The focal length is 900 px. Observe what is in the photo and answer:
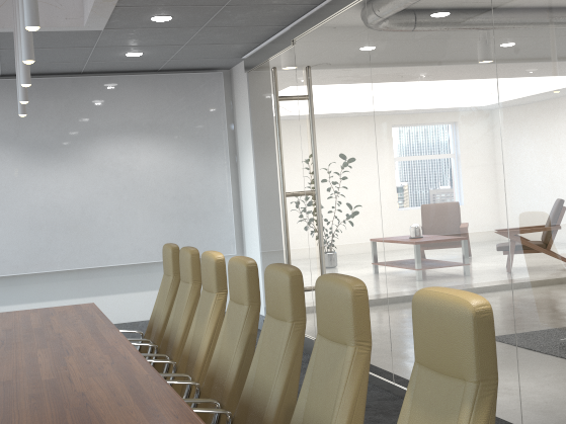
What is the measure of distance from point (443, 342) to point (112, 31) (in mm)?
6988

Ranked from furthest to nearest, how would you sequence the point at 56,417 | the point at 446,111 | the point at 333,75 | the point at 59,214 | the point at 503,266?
1. the point at 59,214
2. the point at 333,75
3. the point at 446,111
4. the point at 503,266
5. the point at 56,417

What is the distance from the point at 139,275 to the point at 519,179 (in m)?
7.38

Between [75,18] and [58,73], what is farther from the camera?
[58,73]

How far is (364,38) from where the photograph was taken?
7.61m

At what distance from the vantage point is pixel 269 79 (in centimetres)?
1037

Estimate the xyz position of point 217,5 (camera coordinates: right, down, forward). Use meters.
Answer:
(-0.60, -1.88, 8.16)

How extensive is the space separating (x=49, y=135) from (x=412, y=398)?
921 centimetres

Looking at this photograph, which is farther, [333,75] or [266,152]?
[266,152]

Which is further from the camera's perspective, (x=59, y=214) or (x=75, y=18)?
(x=59, y=214)

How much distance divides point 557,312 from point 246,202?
280 inches

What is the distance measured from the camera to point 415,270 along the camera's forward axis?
275 inches

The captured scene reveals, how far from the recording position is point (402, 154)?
7052mm

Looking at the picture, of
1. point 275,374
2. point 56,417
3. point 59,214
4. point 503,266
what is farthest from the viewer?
point 59,214

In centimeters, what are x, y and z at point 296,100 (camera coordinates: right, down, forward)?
(14, -118, 950)

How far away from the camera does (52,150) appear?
37.5 feet

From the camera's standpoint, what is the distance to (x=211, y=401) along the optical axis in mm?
4787

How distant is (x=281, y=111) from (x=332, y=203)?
1768 millimetres

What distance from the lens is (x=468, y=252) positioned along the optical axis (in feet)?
20.2

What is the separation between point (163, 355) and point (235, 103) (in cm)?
631

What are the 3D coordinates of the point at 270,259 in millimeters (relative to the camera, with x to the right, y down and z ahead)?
(-147, 577, 10922)

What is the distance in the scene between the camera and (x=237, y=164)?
12279mm

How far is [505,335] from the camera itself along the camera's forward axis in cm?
577
